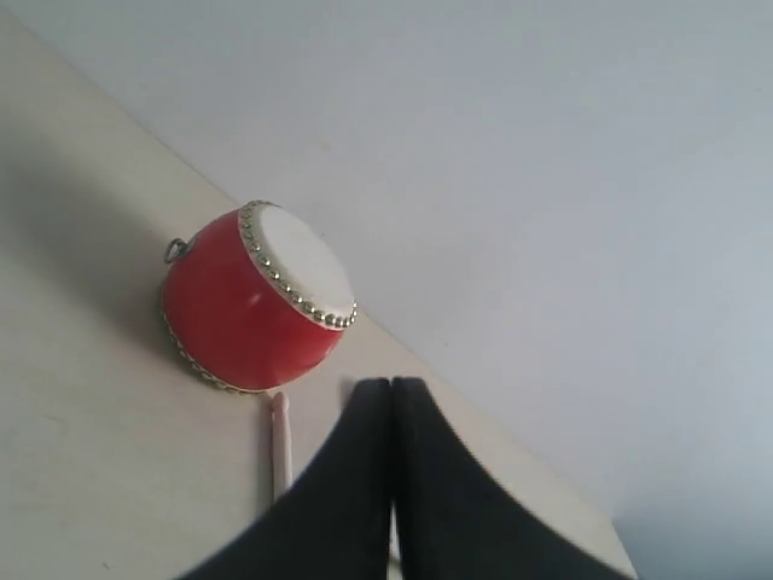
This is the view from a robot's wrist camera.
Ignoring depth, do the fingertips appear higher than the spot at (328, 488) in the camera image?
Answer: Yes.
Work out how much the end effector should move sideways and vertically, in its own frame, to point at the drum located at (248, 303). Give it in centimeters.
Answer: Left 9.4 cm; down 9.5 cm.
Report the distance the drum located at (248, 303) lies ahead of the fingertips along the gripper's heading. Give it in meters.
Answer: Approx. 0.266 m.
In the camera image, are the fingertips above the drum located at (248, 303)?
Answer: No.
